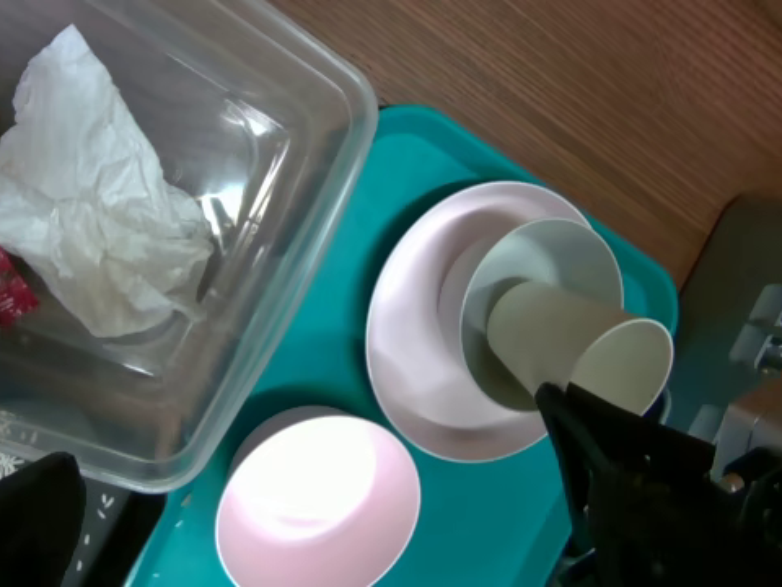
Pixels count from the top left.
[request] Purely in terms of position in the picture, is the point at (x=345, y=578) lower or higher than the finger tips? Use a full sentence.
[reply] The point at (x=345, y=578) is lower in the picture.
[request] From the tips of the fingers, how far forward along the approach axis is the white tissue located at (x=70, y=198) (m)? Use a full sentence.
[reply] Counting only the direction the gripper points, the white tissue located at (x=70, y=198) is ahead of the jaw tips by 0.164 meters.
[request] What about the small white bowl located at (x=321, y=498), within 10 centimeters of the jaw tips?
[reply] No.
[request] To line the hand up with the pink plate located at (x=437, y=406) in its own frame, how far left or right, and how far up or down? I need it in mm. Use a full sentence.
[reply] The sideways and vertical offset from the gripper's axis to the pink plate located at (x=437, y=406) is 66 millimeters right and 152 millimeters down.
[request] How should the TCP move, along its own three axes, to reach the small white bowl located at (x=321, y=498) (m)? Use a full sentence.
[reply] The TCP reaches the small white bowl located at (x=321, y=498) after a tool-frame translation of 0.011 meters left, 0.194 meters down and 0.177 meters forward.
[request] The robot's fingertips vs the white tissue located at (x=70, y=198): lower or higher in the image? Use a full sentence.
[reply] The robot's fingertips are lower in the image.
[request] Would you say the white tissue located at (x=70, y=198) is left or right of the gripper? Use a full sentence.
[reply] To reach the white tissue located at (x=70, y=198), the hand has to go left.
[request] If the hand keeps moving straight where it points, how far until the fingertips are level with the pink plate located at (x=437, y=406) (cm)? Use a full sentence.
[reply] The forward offset of the pink plate located at (x=437, y=406) from the gripper's fingertips along the gripper's axis is 21.7 centimeters.
